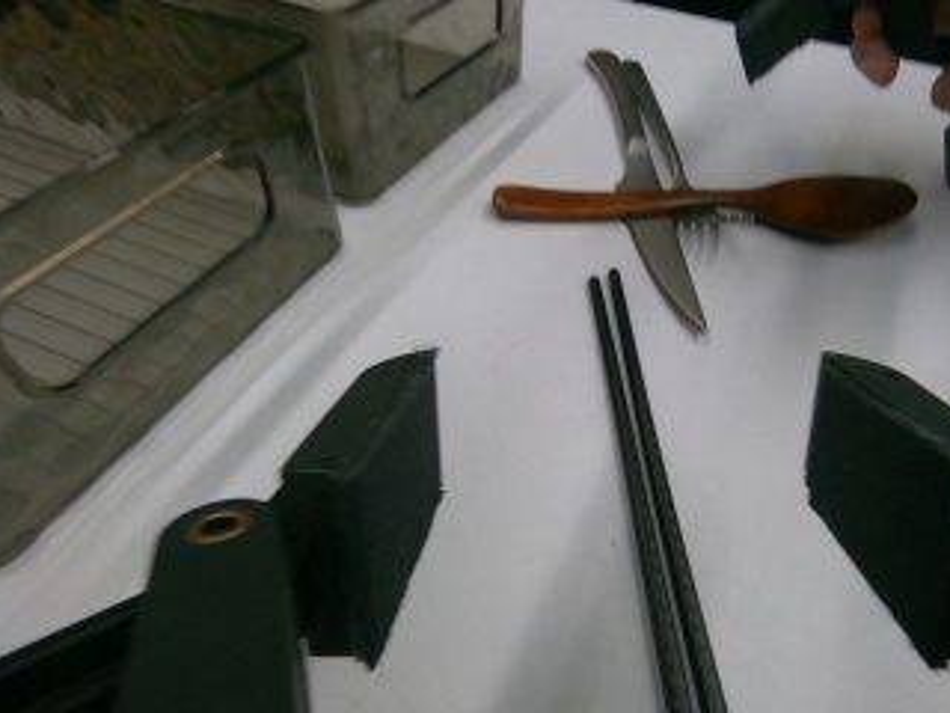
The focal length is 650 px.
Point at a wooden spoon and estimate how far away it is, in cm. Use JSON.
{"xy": [829, 209], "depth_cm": 27.4}
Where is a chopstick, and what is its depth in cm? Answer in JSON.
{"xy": [681, 637], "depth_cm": 15.8}
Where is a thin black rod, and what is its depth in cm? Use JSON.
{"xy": [711, 687], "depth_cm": 15.0}
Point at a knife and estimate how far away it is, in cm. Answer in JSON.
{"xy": [654, 236], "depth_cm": 26.5}
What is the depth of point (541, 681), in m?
0.150
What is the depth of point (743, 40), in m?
0.240
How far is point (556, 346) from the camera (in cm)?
22.3
